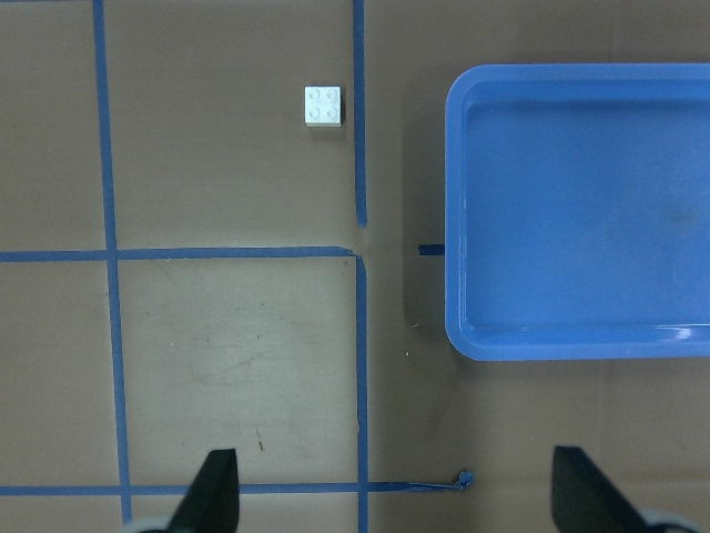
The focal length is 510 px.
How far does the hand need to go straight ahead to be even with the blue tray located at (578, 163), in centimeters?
34.5 centimeters
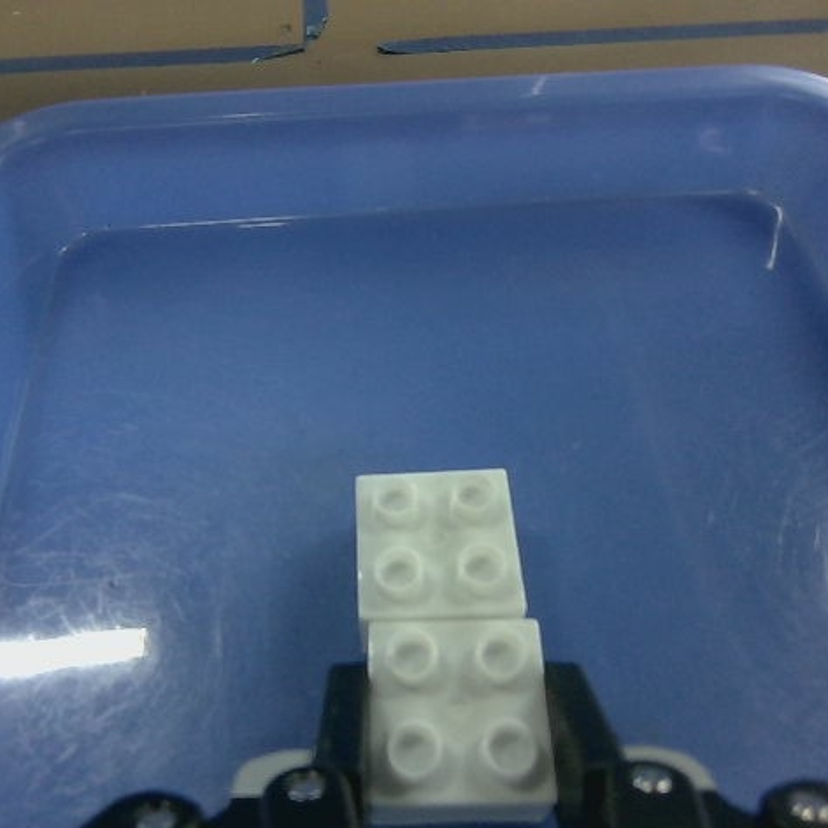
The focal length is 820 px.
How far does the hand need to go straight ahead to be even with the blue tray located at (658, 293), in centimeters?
7.9 centimeters
